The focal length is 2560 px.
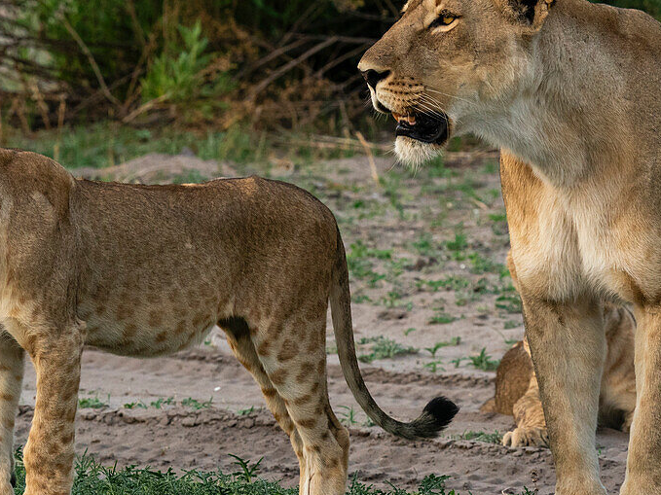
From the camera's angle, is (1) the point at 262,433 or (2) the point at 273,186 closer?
(2) the point at 273,186

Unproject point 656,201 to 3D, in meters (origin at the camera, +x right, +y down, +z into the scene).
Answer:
(0.99, -0.14, 7.82)

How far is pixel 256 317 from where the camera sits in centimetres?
860

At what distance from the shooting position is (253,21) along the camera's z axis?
2332 cm

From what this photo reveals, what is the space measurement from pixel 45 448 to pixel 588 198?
1846 millimetres

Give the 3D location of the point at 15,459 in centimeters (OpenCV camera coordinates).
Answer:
(-113, 76, 915)

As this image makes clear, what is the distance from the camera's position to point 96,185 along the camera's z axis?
881cm

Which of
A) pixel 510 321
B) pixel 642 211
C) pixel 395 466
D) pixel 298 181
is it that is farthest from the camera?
pixel 298 181

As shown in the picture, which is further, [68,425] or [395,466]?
[395,466]

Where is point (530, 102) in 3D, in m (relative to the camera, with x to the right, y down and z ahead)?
(0.62, -0.45, 8.04)

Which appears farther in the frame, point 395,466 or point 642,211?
point 395,466

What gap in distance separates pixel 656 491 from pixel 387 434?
3.05 m

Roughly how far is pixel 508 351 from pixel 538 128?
142 inches

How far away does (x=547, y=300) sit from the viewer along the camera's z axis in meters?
8.36

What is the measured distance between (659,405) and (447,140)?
41.6 inches

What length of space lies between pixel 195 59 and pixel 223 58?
31cm

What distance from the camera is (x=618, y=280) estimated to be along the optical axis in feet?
25.9

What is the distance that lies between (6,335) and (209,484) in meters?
1.01

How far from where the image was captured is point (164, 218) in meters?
8.72

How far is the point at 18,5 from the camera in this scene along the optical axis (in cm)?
2318

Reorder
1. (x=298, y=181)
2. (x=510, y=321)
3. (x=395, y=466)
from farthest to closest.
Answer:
1. (x=298, y=181)
2. (x=510, y=321)
3. (x=395, y=466)

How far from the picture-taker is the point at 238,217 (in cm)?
880

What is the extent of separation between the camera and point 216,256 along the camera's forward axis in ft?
28.4
